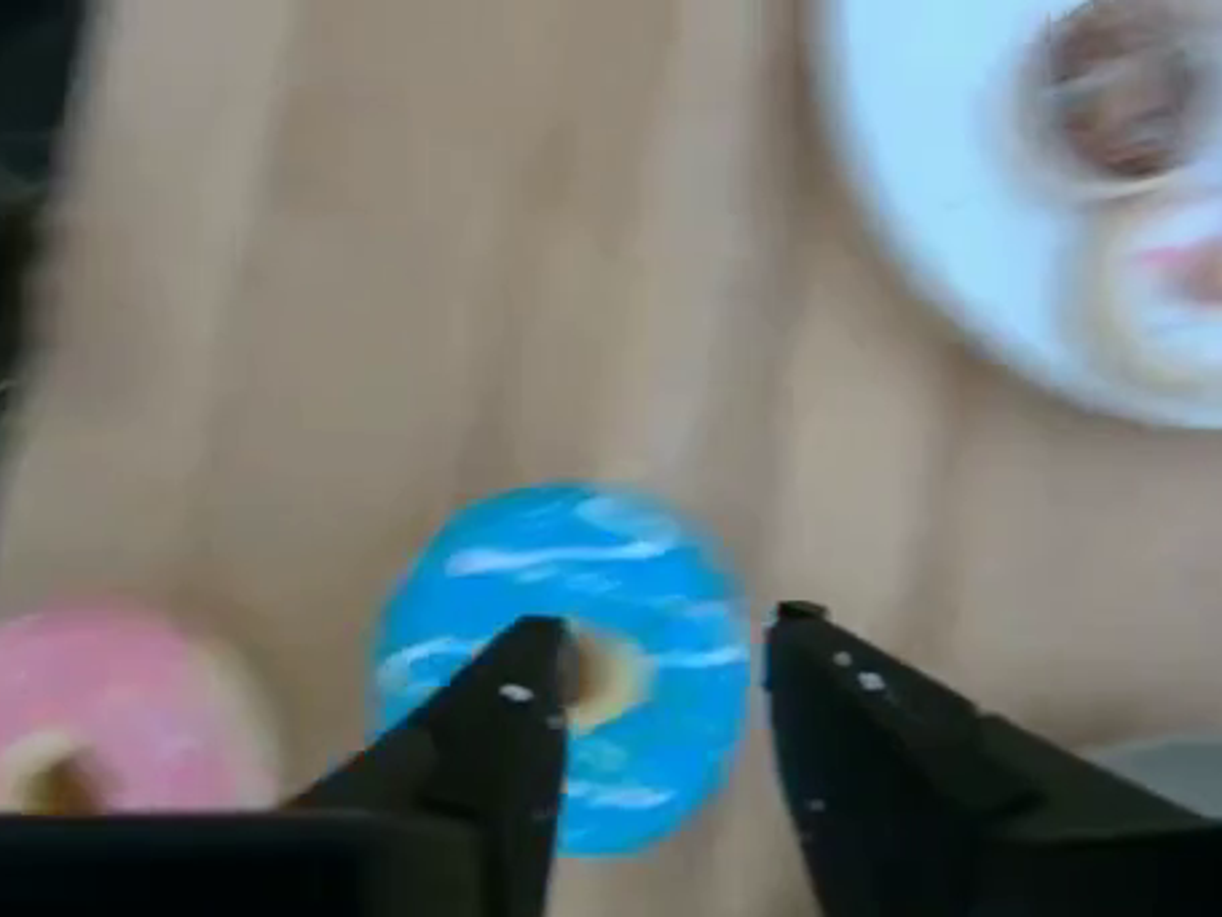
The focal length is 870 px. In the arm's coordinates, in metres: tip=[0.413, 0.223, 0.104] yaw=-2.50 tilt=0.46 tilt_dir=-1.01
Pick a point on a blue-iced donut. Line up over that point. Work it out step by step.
Blue-iced donut: at (660, 569)
Where the gripper would land: (622, 611)
Offset right in the picture ≈ 0.008 m
Offset up in the picture ≈ 0.009 m
Picture right, in the arm's axes = (cos(yaw), sin(yaw)) = (cos(-2.50), sin(-2.50)) = (-0.801, -0.598)
Picture up, in the arm's axes = (-sin(yaw), cos(yaw)) = (0.598, -0.801)
Move = offset right · picture right + offset up · picture up = 0.008 · (-0.801, -0.598) + 0.009 · (0.598, -0.801) = (-0.001, -0.012) m
New position = tip + move = (0.413, 0.223) + (-0.001, -0.012) = (0.412, 0.211) m
Distance to move = √((-0.001)² + (-0.012)²) = 0.012 m
Lined up to begin with (within 0.02 m)? 0.012 < 0.02, so yes
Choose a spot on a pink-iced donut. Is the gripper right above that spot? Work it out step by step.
Pink-iced donut: at (57, 738)
Where the gripper would land: (622, 611)
Offset right in the picture ≈ -0.109 m
Offset up in the picture ≈ -0.024 m
Picture right, in the arm's axes = (cos(yaw), sin(yaw)) = (cos(-2.50), sin(-2.50)) = (-0.801, -0.598)
Picture up, in the arm's axes = (-sin(yaw), cos(yaw)) = (0.598, -0.801)
Move = offset right · picture right + offset up · picture up = -0.109 · (-0.801, -0.598) + (-0.024) · (0.598, -0.801) = (0.073, 0.084) m
New position = tip + move = (0.413, 0.223) + (0.073, 0.084) = (0.486, 0.307) m
Distance to move = √(0.073² + 0.084²) = 0.111 m
Lined up (within 0.02 m)? 0.111 ≥ 0.02, so no
